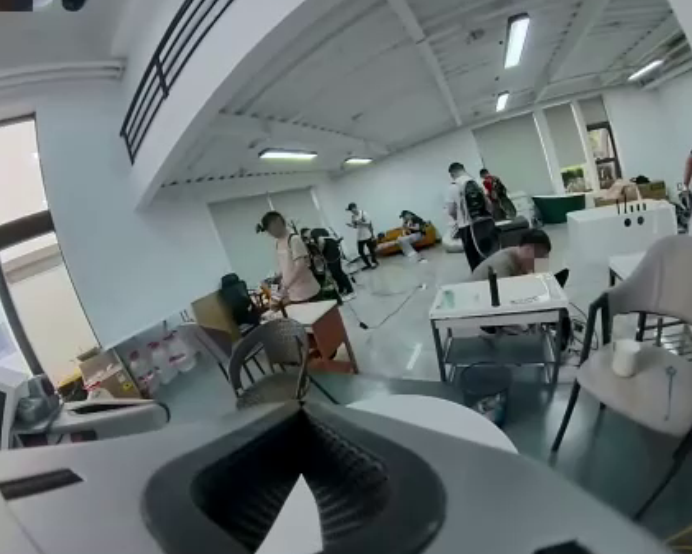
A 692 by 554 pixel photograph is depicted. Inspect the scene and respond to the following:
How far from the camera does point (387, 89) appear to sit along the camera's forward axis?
294.0 centimetres

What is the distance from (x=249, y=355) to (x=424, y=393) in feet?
3.863

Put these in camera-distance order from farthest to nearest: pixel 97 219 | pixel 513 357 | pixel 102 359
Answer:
pixel 97 219
pixel 102 359
pixel 513 357

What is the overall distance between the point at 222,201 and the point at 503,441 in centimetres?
495.4

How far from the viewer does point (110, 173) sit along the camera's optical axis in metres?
2.569

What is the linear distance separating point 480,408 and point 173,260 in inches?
162.58

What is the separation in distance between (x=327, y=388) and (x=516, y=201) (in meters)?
5.752

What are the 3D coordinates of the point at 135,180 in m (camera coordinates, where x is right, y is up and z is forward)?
(-2.889, 1.403, 2.610)

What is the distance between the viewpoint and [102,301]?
2.407 metres

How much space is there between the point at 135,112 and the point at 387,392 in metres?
4.419

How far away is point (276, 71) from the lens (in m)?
1.867

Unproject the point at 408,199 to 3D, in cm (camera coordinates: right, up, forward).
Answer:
(156.2, 189.4, 601.1)

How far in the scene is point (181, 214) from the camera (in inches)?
137.72

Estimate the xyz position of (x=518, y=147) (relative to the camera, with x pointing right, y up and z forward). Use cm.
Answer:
(382.4, 278.5, 464.8)

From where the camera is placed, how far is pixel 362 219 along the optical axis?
5.789 m

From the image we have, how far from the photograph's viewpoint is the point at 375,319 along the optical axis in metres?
3.387

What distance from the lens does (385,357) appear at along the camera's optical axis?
2.450m

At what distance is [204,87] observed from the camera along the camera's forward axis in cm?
150.2

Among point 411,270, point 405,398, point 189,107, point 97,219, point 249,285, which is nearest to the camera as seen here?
point 405,398

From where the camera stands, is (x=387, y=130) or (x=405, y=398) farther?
(x=387, y=130)

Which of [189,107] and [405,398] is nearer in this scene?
[405,398]

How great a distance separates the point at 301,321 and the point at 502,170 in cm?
562.4

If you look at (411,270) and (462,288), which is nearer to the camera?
(462,288)
